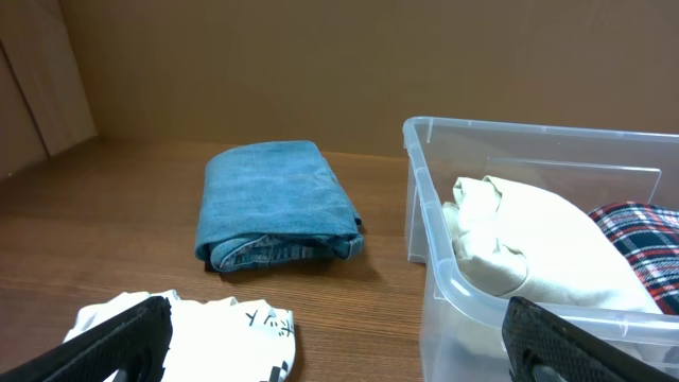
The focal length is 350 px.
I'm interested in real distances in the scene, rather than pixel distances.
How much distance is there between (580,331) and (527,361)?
1.8 centimetres

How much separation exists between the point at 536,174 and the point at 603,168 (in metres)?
0.070

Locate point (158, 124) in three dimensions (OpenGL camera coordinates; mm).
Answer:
(-336, 124, -631)

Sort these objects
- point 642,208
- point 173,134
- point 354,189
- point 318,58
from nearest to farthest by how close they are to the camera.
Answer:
point 642,208 < point 354,189 < point 318,58 < point 173,134

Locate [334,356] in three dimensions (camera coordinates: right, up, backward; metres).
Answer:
(-0.005, -0.130, -0.272)

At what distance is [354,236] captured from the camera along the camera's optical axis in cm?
33.7

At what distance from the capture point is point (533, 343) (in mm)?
81

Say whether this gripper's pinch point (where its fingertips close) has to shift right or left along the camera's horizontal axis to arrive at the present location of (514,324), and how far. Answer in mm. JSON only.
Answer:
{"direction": "right", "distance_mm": 47}

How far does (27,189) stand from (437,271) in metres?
0.563

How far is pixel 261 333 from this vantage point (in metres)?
0.251

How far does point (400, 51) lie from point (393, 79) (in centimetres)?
4.2

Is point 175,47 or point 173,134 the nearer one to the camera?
point 175,47

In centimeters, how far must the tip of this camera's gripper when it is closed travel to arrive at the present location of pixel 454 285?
8.8

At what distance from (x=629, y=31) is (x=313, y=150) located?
18.89 inches

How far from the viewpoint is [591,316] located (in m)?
0.148

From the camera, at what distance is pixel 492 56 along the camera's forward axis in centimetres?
51.9

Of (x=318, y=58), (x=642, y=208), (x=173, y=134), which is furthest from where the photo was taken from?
(x=173, y=134)

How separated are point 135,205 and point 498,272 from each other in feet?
1.417

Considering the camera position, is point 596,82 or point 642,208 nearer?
point 642,208

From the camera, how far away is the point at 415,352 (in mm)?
278

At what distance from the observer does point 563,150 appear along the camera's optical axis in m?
0.374

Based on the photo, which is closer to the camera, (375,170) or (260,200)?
(260,200)

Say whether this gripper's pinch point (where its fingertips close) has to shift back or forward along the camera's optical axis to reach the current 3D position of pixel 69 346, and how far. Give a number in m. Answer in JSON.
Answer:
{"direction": "back", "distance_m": 0.030}

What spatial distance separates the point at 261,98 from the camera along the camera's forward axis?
1.931 feet

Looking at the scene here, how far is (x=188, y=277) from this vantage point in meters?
0.338

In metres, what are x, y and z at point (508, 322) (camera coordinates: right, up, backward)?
(0.046, -0.035, -0.093)

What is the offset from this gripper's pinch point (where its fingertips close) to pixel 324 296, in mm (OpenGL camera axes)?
(-15, -65, -231)
